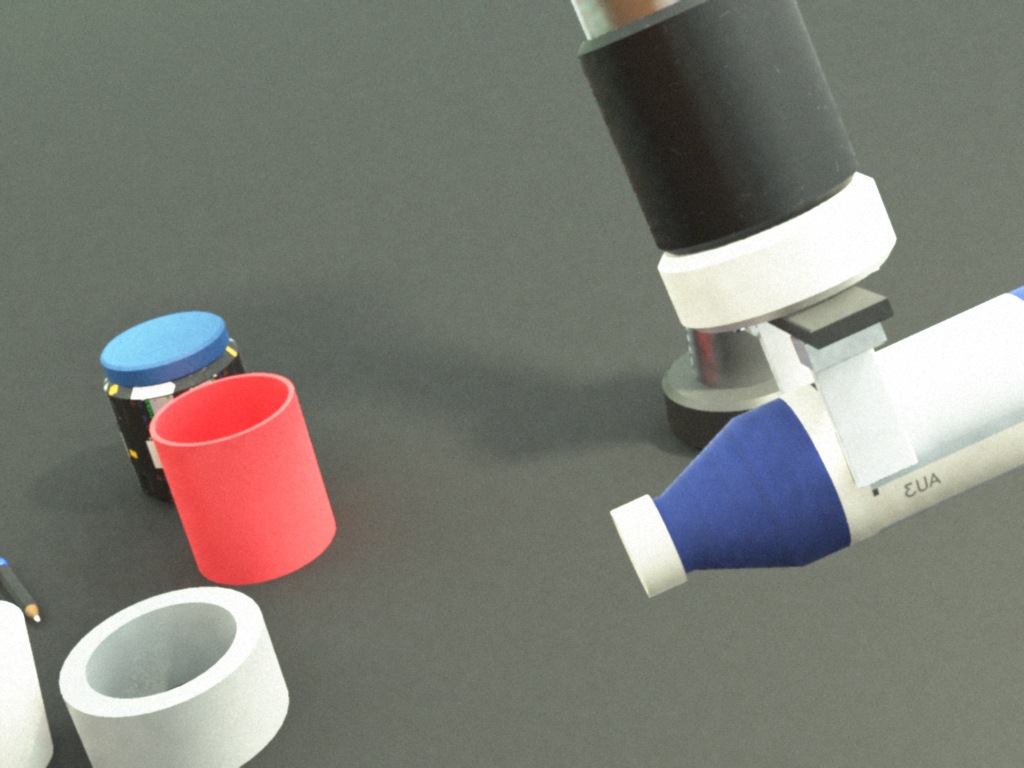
Question: What's the camera's distance to the mug at pixel <244, 478>?
1. 44 centimetres
2. 291 centimetres
3. 83 centimetres
4. 155 centimetres
Answer: 3

Question: Is the pencil at pixel <18, 591> nearer to the point the photo was taken from than the bottle at pixel <803, 475>?
1. No
2. Yes
Answer: 1

Question: Between the spot at pixel <145, 168> and the mug at pixel <244, 478>, what's the distance?
1. 97 centimetres
2. 152 centimetres
3. 236 centimetres
Answer: 1

Question: From this vantage point, how far off is the spot at pixel <149, 374>?
1. 92 centimetres
2. 60 centimetres
Answer: 1

Question: How far is the spot at pixel <573, 188> from me, looking through this camera?
1. 135 centimetres
2. 236 centimetres
Answer: 1

Question: How distant is the bottle at pixel <803, 475> from the pencil at pixel <18, 591>?
1. 59 centimetres
2. 35 centimetres
Answer: 1

